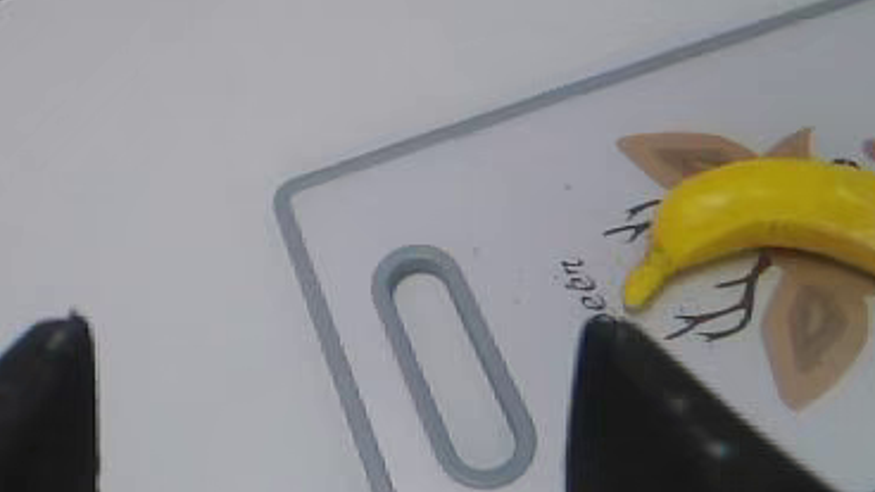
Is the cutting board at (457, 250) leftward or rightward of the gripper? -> Compared with the jaws, the cutting board at (457, 250) is off to the right.
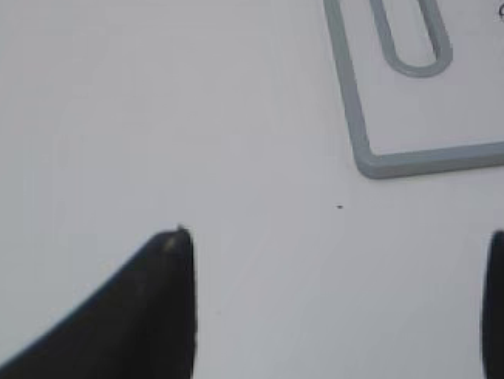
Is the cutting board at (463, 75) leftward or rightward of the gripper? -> Compared with the jaws, the cutting board at (463, 75) is off to the right.
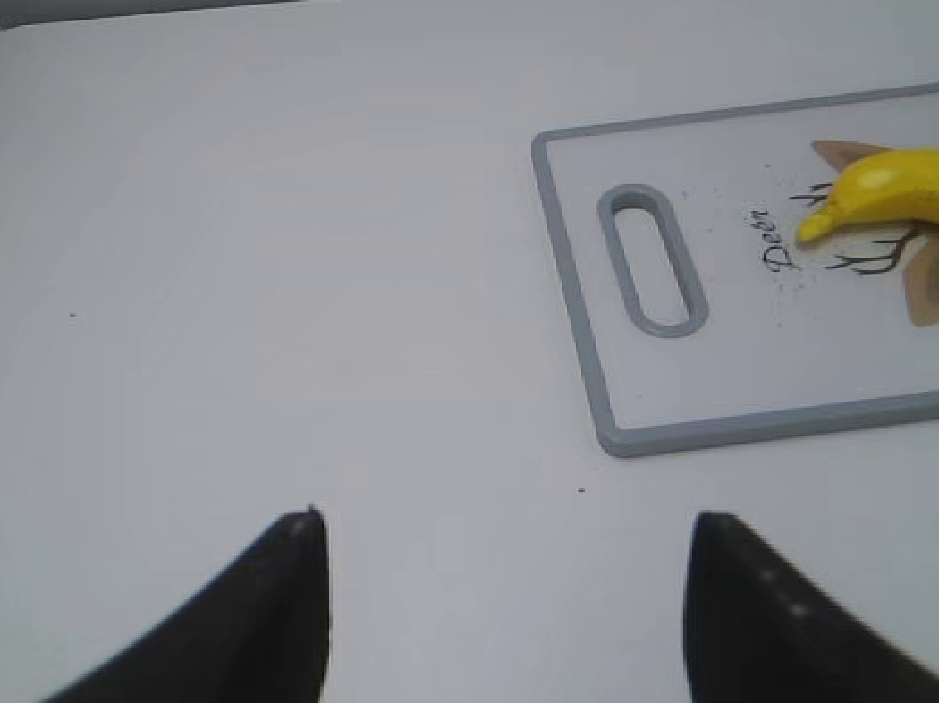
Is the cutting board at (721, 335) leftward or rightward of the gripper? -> Compared with the jaws, the cutting board at (721, 335) is off to the right.
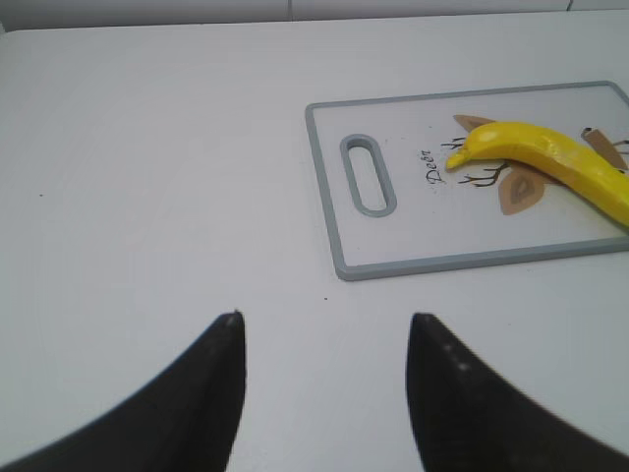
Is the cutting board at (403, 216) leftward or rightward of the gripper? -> Compared with the jaws, the cutting board at (403, 216) is off to the right.
